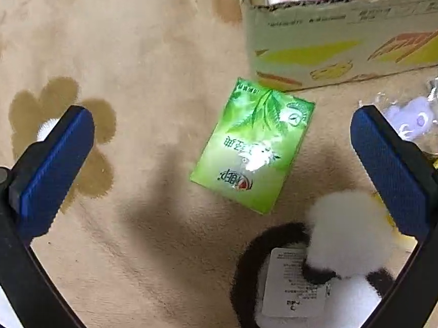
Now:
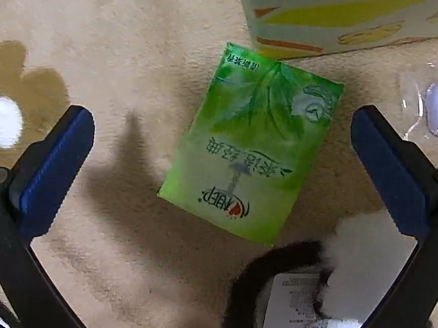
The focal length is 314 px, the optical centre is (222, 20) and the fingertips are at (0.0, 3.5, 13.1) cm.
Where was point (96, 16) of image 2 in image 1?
[138, 61]
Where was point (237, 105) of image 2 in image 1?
[244, 115]
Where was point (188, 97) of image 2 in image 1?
[209, 117]
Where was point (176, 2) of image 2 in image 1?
[200, 53]
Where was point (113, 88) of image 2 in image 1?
[153, 113]
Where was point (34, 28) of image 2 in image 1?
[85, 68]
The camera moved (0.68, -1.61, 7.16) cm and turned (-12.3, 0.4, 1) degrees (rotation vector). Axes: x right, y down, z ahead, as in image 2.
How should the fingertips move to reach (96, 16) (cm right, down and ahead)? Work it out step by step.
In image 1: (138, 61)
Lens distortion: too large to triangulate
Estimated depth ≈ 17.7 cm
Right of the camera ≈ -7.6 cm
Down from the camera ≈ -0.2 cm
From the fingertips = (right, down, depth) - fingertips = (-7.6, -0.2, 17.7) - (0.0, 3.5, 13.1) = (-7.6, -3.7, 4.6) cm
Would the fingertips close on that exact spot? no
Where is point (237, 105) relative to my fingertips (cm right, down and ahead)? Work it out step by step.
In image 1: (244, 115)
Lens distortion: small
Corrected for the turn = (244, 115) rotated by (12.3, -0.4, -1) degrees = (242, 45)
Shift in y = 45 - 105 = -60 px
Pixels from centre = 45 - 20 = 25 px
Depth = (focal length * move down - pixels from centre * move ahead) / shift = (314 * (-1.61) - 25 * 7.16) / (-60) = (-505.54 - 179) / (-60) = -684.54 / (-60) = 11.4 cm
Right of the camera = (x - centre x) * depth / focal length = (237 - 222) * 11.4 / 314 = 0.5 cm
Down from the camera = (y - centre y) * depth / focal length = (105 - 20) * 11.4 / 314 = 3.1 cm
From the fingertips = (right, down, depth) - fingertips = (0.5, 3.1, 11.4) - (0.0, 3.5, 13.1) = (0.5, -0.4, -1.7) cm
Would the fingertips close on that exact spot? yes
